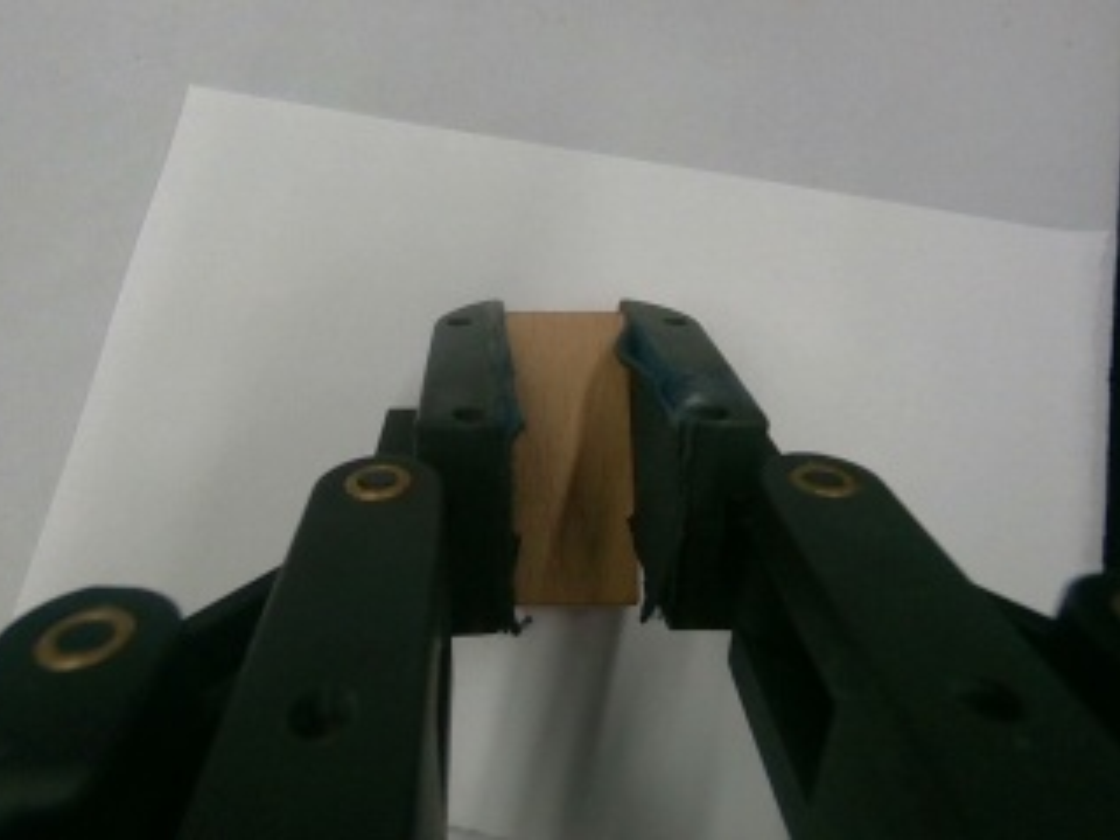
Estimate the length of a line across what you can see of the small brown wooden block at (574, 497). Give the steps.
Real size ≈ 4.0 cm
Edge pixels: (569, 311), (577, 602)
Size in pixels = √((577 − 569)² + (602 − 311)²) = 291 px
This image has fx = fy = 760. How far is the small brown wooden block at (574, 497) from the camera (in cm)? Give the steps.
Distance = focal length × real size / size in pixels = 760 × 4.0 / 291 = 10.4 cm
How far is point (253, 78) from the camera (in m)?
0.129
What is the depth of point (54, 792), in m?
0.047
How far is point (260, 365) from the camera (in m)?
0.116
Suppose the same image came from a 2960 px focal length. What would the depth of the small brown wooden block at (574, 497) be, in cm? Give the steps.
Distance = focal length × real size / size in pixels = 2960 × 4.0 / 291 = 40.7 cm
